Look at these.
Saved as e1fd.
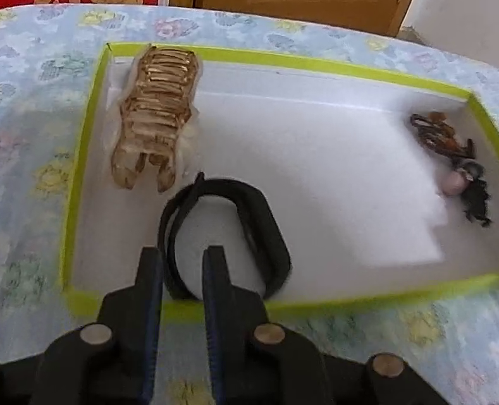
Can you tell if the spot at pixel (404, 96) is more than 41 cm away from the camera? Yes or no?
no

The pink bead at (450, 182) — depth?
22.9 cm

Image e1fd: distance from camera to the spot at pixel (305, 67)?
23.4 cm

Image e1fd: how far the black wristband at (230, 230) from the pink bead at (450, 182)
15.0 cm

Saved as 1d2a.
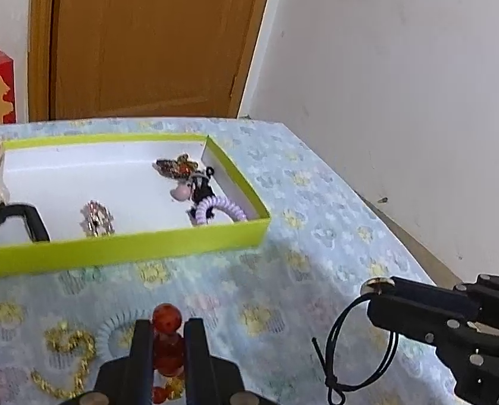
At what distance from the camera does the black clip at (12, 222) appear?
25.5 cm

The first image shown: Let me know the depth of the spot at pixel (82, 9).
26.2 cm

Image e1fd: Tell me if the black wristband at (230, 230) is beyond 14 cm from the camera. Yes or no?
yes

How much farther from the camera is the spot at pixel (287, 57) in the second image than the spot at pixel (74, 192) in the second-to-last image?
127.2 cm

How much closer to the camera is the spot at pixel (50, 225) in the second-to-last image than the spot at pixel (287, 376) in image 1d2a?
6.5 cm

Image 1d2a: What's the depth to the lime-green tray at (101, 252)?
24.5 cm

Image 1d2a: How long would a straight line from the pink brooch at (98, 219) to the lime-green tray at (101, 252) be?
4.8 cm

